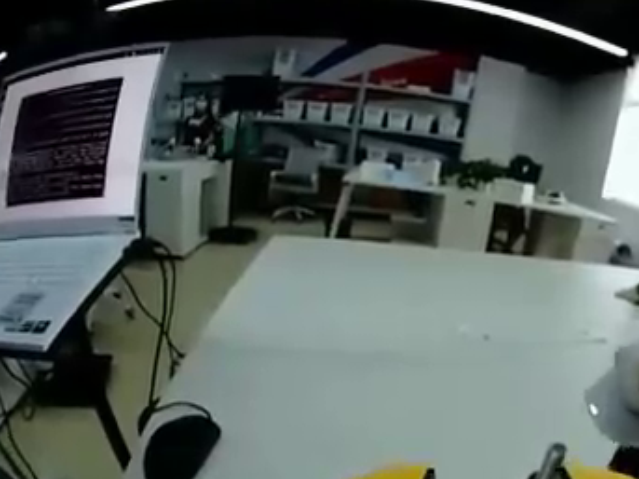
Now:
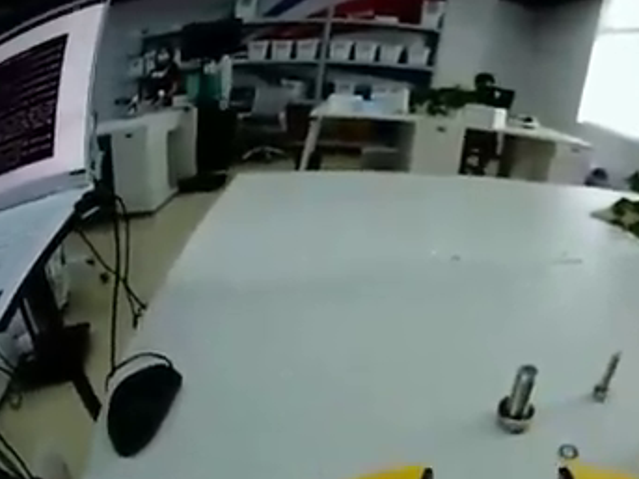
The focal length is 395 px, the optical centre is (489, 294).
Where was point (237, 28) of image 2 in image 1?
[274, 85]
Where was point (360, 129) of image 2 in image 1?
[390, 198]
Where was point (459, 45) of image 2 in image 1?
[488, 117]
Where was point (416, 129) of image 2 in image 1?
[445, 201]
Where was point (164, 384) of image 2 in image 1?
[203, 435]
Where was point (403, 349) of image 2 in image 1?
[435, 422]
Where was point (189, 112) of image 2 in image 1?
[224, 163]
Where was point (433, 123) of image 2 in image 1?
[462, 197]
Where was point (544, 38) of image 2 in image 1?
[571, 112]
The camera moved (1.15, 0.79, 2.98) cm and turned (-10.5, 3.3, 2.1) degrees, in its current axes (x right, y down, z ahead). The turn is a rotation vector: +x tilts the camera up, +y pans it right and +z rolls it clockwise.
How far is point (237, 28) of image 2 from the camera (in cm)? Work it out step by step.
In image 1: (274, 85)
Lens distortion: too large to triangulate
Depth: about 250.7 cm
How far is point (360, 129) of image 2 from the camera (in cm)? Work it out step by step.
In image 1: (390, 198)
Lens distortion: too large to triangulate
Depth: about 427.9 cm
